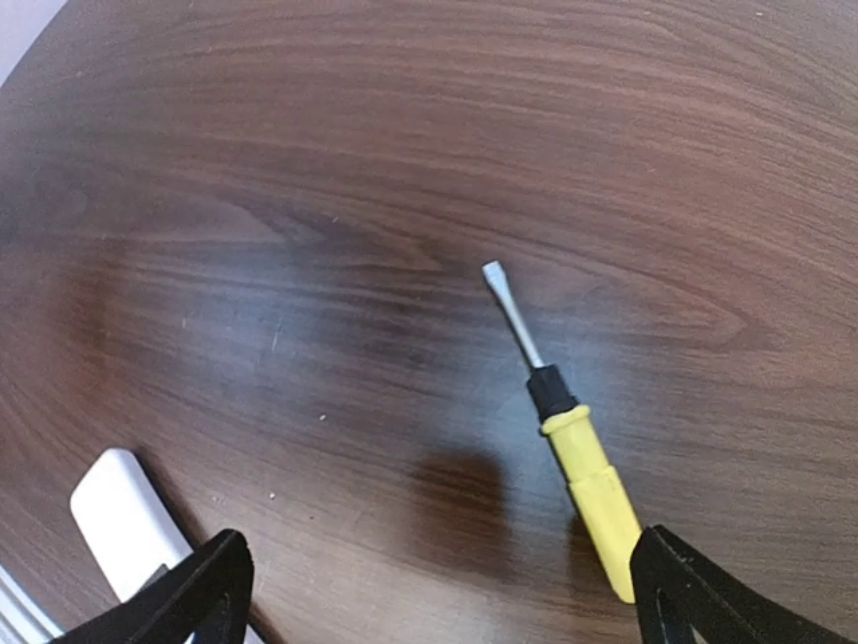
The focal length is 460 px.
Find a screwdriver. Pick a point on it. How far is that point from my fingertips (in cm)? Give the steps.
Where the fingertips would meet: at (442, 562), depth ≈ 9.2 cm
Screwdriver: at (599, 499), depth ≈ 14.8 cm
Forward = object depth - fingertip depth = 14.8 - 9.2 = 5.6 cm
Right of the fingertips ≈ 5.8 cm
Down from the fingertips ≈ 1.1 cm
Distance = √(forward² + right² + down²) = √(5.6² + 5.8² + 1.1²) = 8.1 cm
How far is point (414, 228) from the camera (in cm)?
20.6
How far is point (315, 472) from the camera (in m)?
0.18
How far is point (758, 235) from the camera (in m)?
0.18
